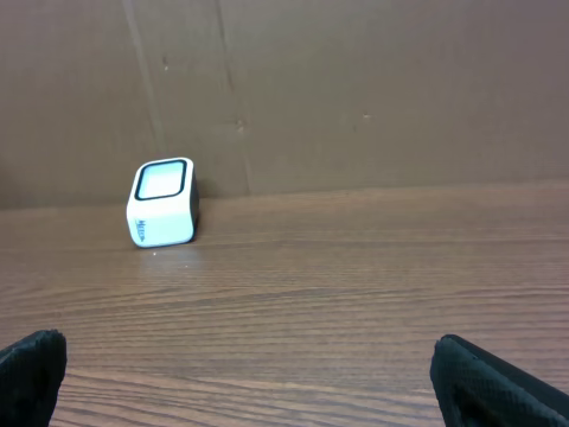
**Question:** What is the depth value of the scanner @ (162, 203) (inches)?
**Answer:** ~20.0 inches.

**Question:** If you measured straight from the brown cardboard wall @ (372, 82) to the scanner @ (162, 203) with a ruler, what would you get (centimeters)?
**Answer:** ~33.4 centimeters.

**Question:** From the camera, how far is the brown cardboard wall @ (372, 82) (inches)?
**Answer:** ~21.5 inches.

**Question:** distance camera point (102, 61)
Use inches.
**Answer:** ~23.0 inches.

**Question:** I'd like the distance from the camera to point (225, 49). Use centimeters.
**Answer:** ~55.1 centimeters.

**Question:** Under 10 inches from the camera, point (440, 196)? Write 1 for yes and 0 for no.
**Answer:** 0

